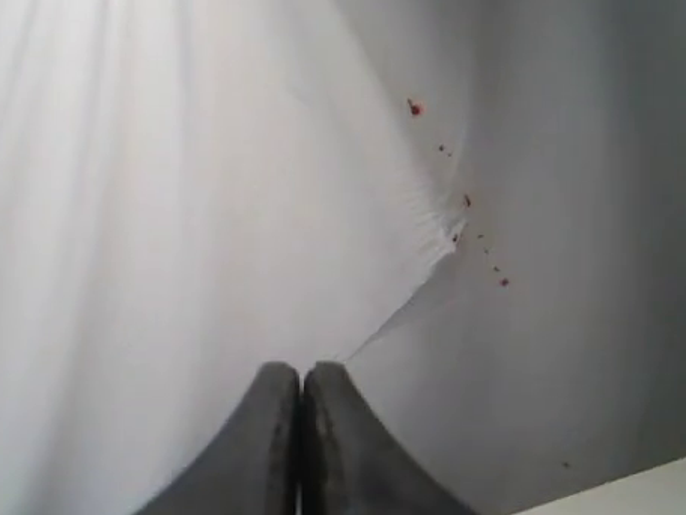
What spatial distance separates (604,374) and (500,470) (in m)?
0.184

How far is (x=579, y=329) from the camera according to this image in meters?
0.976

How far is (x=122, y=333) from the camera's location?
2.868 feet

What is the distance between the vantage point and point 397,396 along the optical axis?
3.174 feet

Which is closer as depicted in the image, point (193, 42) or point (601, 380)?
point (193, 42)

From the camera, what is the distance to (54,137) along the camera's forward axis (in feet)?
2.614

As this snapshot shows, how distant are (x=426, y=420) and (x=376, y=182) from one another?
0.321 metres

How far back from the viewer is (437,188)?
911 millimetres

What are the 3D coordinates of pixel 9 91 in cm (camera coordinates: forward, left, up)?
(77.7, 35.8, 17.9)

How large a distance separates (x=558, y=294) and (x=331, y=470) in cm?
91.6

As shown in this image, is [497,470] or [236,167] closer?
[236,167]

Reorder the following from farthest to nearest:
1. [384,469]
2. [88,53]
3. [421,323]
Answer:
1. [421,323]
2. [88,53]
3. [384,469]

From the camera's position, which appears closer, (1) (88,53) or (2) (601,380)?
(1) (88,53)

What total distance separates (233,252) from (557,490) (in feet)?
1.765

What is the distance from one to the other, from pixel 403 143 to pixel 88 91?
367 millimetres

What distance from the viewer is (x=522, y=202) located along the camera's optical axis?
3.049 ft

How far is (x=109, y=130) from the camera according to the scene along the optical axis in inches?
31.80

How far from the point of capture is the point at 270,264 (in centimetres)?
89.3

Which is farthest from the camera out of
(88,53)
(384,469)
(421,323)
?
(421,323)

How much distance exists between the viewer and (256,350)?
0.914m

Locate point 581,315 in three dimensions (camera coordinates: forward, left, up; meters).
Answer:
(0.971, -0.301, -0.073)

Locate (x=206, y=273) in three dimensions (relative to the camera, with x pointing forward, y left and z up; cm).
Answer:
(87.9, 16.3, -1.9)

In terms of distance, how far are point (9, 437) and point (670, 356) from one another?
822mm
